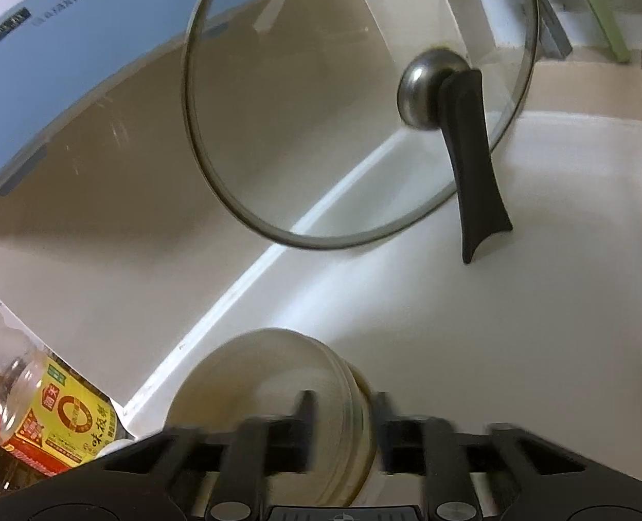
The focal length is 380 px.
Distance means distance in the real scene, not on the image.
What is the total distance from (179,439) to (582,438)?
21.4cm

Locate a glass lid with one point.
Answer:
(358, 108)

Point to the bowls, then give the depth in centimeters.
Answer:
(282, 390), 18.0 centimeters

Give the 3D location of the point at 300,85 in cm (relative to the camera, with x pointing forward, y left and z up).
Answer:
(35.5, 2.2, 17.5)

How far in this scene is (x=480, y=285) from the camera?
294 mm

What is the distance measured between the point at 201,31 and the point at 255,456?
199 millimetres

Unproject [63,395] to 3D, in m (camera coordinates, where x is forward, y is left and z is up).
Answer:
(0.290, 0.248, -0.119)

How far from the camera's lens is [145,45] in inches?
7.51

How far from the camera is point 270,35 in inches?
12.69

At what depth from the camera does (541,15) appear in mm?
281

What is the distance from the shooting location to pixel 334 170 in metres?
0.402

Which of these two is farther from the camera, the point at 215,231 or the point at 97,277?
the point at 215,231

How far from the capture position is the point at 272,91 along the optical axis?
1.106ft

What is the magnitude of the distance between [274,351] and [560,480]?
147 millimetres

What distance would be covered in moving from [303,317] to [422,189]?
0.634 ft

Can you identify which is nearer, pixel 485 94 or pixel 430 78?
pixel 430 78

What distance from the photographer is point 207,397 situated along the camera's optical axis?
0.184 m

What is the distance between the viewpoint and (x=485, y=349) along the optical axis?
0.249 m
